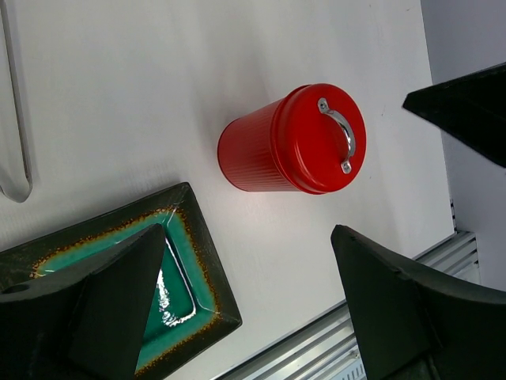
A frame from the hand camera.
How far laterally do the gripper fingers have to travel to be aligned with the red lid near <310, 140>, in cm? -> Around 5.2 centimetres to the right.
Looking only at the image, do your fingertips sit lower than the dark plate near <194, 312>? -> No.
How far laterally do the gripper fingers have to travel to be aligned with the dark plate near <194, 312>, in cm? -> Around 7.4 centimetres to the left.
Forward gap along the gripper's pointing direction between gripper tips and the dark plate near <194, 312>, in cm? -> Roughly 5.4 centimetres.
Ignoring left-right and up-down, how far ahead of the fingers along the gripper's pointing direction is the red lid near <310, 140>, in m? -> Around 0.138 metres forward.
